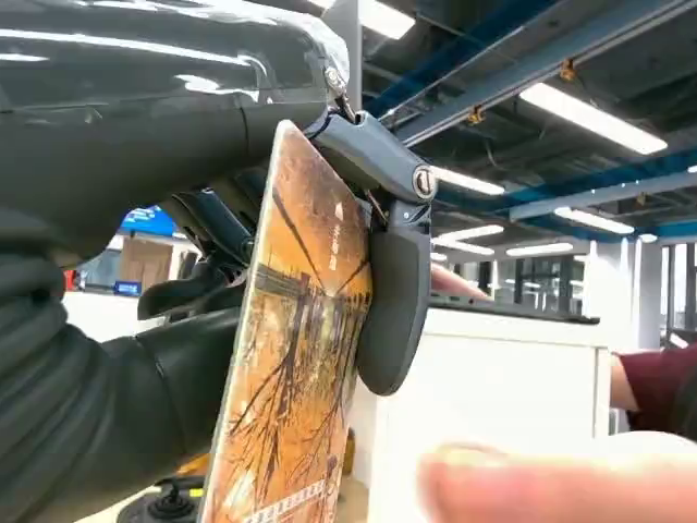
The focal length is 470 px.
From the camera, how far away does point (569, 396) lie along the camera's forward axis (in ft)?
0.990

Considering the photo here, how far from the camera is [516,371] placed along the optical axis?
0.293 m

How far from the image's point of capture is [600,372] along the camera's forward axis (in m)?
0.315

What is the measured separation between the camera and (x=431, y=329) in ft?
0.903

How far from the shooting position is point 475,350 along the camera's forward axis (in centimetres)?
28.6

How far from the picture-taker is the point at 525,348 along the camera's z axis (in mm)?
298

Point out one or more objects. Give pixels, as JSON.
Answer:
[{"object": "card", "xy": [293, 349]}]
